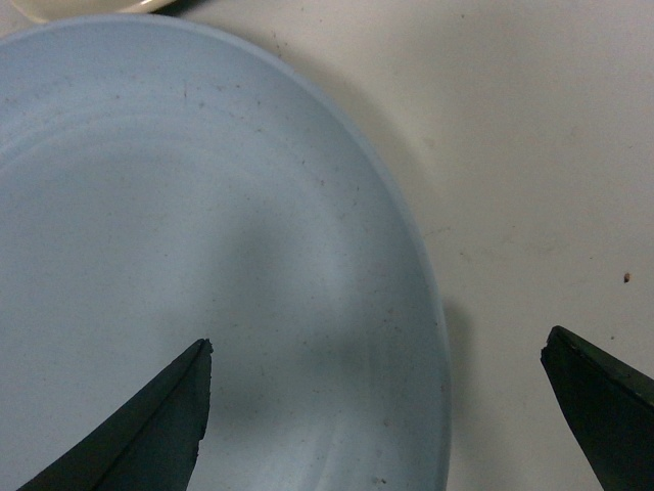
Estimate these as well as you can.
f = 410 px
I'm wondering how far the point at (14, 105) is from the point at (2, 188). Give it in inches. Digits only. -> 1.2
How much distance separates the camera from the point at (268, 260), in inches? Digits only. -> 5.0
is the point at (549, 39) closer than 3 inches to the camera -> no
